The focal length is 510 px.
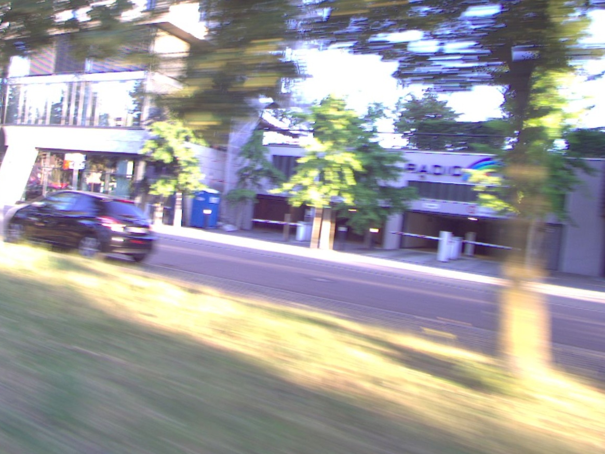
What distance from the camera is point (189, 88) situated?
5048 mm

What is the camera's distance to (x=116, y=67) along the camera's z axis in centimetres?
527

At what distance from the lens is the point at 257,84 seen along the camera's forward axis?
4.69 m

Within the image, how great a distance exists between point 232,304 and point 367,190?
1913 cm

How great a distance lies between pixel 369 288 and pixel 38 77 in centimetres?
2595

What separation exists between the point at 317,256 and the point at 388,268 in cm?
271

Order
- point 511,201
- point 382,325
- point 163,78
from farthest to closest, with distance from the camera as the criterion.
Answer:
point 382,325, point 163,78, point 511,201

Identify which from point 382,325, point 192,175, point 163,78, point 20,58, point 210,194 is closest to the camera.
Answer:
point 163,78

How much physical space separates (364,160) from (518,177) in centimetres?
2001

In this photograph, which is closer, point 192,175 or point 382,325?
point 382,325

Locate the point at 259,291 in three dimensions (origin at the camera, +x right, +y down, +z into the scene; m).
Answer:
(-0.86, 1.21, 9.99)

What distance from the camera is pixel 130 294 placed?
23.8 feet

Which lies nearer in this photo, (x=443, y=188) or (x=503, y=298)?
(x=503, y=298)

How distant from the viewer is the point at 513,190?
528 cm

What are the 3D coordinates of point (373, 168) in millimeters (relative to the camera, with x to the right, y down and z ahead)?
(3393, -2737, 25162)

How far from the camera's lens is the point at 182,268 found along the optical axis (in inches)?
483

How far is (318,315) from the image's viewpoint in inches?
286

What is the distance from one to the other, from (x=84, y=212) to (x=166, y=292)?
4.29 metres

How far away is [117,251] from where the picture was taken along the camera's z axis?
10626 millimetres

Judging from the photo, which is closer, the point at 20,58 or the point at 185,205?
the point at 20,58

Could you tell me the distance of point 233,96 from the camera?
5420 mm

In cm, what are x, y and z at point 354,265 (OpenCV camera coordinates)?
(167, 121, 1691)

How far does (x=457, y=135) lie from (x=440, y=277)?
47.9 feet
